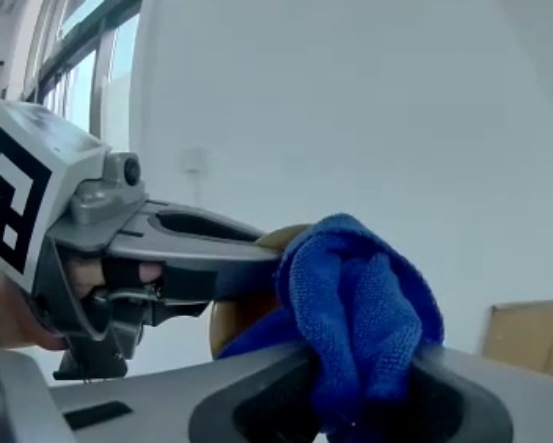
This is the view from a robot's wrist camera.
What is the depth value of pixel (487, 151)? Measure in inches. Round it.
19 inches

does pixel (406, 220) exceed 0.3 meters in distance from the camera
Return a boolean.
true

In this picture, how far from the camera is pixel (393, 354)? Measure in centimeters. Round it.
7 centimeters

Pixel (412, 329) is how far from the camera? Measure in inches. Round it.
3 inches

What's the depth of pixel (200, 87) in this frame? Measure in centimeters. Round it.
83 centimeters

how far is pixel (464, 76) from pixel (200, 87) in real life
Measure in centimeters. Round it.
87 centimeters

